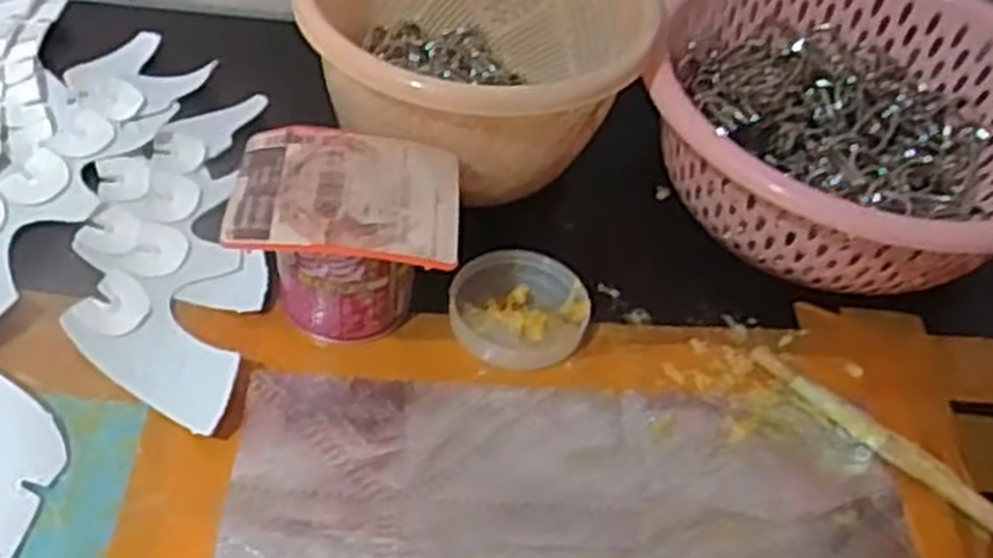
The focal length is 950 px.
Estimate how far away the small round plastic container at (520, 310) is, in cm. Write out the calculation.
Edges: (448, 309), (592, 309)
True size ≈ 6.9 cm
Apparent size = 592 - 448 = 144 px
Depth = focal length * true size / apparent size = 950 * 6.9 / 144 = 45.5 cm
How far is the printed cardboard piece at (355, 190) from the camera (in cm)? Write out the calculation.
Edges: (235, 182), (460, 206)
True size ≈ 9.8 cm
Apparent size = sqrt((460 - 235)^2 + (206 - 182)^2) = 226 px
Depth = focal length * true size / apparent size = 950 * 9.8 / 226 = 41.2 cm
